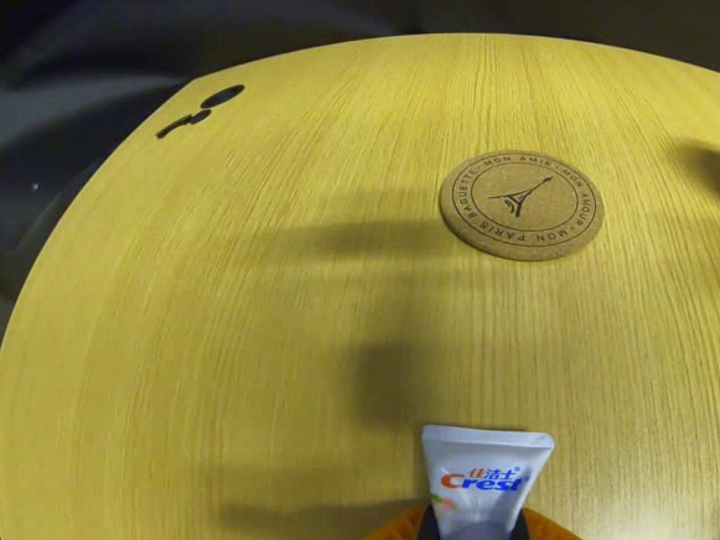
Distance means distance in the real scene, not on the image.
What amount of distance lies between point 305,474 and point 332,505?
0.059 feet

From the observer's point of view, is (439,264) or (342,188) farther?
(342,188)

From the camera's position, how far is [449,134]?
26.0cm

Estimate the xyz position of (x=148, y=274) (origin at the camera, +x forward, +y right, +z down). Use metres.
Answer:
(0.240, -0.143, -0.005)

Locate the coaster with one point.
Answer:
(521,204)

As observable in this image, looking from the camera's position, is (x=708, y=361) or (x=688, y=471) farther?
(x=708, y=361)

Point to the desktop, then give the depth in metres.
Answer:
[208, 364], 0.184 metres

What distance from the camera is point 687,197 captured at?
18.8 cm

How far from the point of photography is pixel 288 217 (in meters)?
0.235

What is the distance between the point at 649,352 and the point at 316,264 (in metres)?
0.168

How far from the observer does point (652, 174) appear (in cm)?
20.7

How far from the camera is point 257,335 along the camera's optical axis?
0.615ft

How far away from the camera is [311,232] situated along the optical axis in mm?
222

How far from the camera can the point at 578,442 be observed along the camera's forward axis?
12.1cm

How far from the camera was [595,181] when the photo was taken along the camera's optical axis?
20.9 centimetres

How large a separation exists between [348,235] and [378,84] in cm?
21.3

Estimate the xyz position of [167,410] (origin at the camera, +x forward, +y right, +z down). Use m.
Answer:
(0.174, -0.103, 0.071)

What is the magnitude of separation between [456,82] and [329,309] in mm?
265

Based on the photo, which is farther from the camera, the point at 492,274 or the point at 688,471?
the point at 492,274
